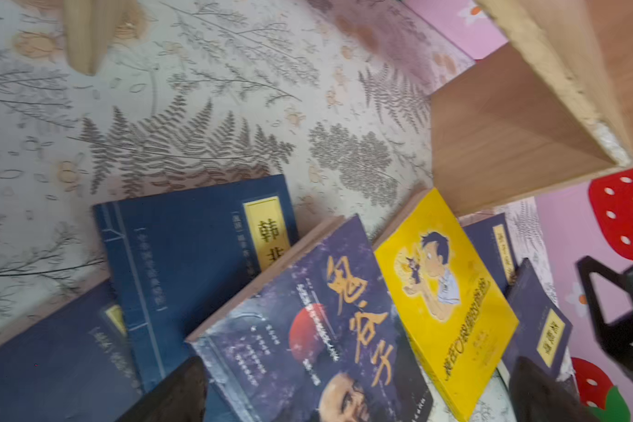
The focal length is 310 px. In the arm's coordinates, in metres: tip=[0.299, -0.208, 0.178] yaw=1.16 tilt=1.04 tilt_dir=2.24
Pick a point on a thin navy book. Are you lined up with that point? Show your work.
Thin navy book: pixel (30, 402)
Where the gripper would land if lowered straight down: (220, 358)
Offset right in the picture ≈ -0.081 m
Offset up in the picture ≈ -0.016 m
Picture right, in the arm's axes = (cos(yaw), sin(yaw)) = (cos(1.16), sin(1.16)) = (0.399, 0.917)
Picture up, in the arm's axes = (-sin(yaw), cos(yaw)) = (-0.917, 0.399)
Move = offset right × picture right + offset up × picture up = -0.081 × (0.399, 0.917) + (-0.016) × (-0.917, 0.399) = (-0.018, -0.081) m
Target = tip + move = (0.299, -0.208) + (-0.018, -0.081) = (0.281, -0.289) m
Length of the move = √((-0.018)² + (-0.081)²) = 0.083 m
Lined up (within 0.02 m)? 0.083 ≥ 0.02, so no
